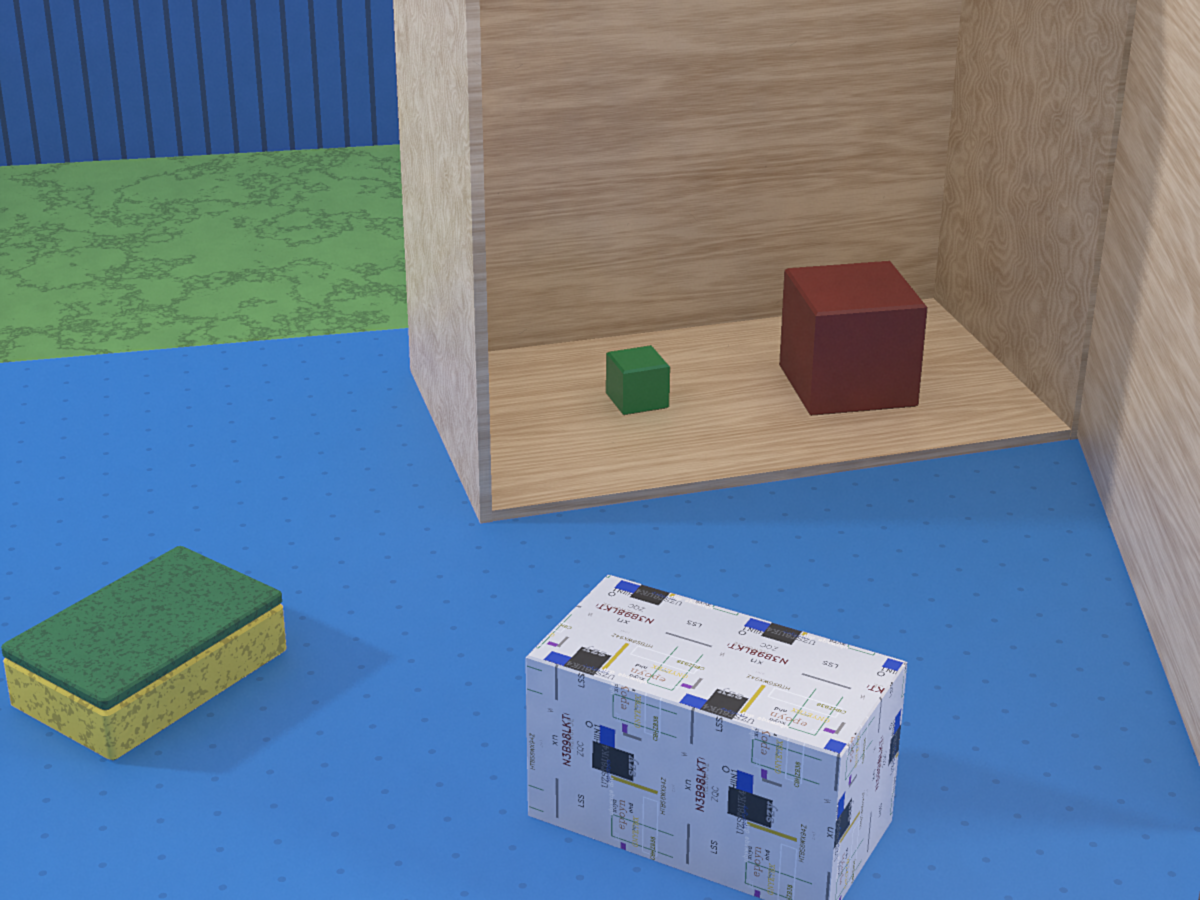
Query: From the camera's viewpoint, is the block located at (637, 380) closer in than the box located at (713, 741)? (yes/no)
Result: No.
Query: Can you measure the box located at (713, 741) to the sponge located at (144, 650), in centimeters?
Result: 25.2 cm.
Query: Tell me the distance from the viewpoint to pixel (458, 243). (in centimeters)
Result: 92.1 cm.
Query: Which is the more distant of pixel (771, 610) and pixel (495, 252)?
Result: Pixel (495, 252).
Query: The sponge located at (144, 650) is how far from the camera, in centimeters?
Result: 80.9 cm.
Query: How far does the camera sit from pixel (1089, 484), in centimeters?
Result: 99.7 cm.
